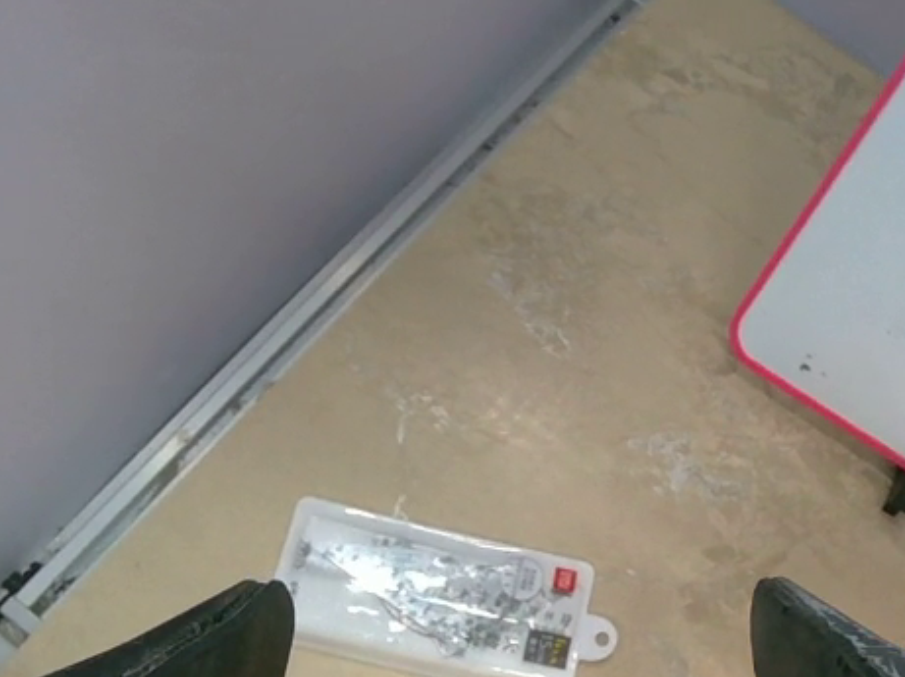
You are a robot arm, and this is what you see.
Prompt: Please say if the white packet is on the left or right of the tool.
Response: left

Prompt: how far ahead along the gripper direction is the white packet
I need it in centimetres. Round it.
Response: 17

